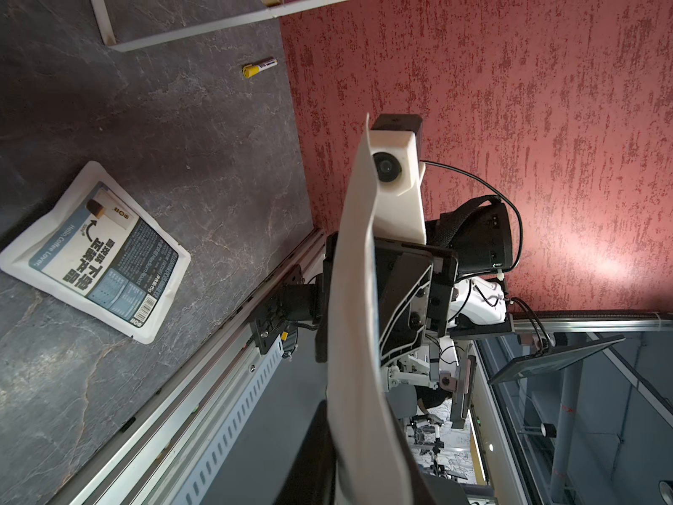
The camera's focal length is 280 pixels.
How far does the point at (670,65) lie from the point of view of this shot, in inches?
20.5 inches

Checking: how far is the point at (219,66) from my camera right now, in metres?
0.409 metres

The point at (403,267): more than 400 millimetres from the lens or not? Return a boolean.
false

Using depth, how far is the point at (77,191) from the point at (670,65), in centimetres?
96.0 centimetres

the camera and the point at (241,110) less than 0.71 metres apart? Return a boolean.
true

